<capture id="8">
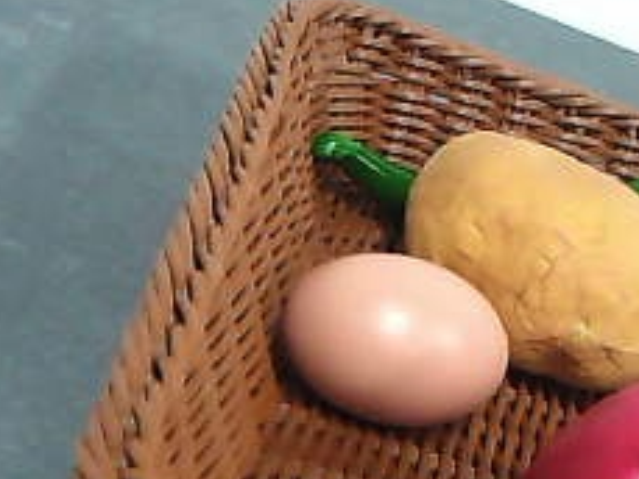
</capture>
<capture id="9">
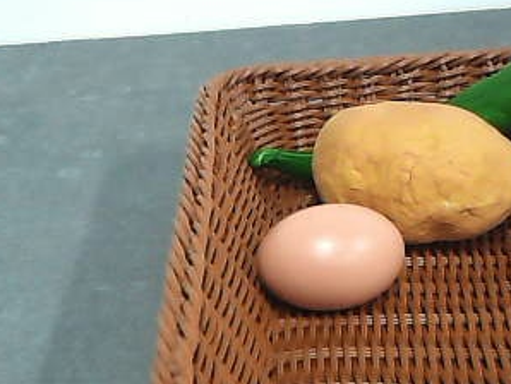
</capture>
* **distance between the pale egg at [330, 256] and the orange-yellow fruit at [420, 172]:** 2.3 in.
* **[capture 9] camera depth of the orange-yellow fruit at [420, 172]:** 12.8 in.
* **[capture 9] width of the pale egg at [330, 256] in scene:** 2.3 in.
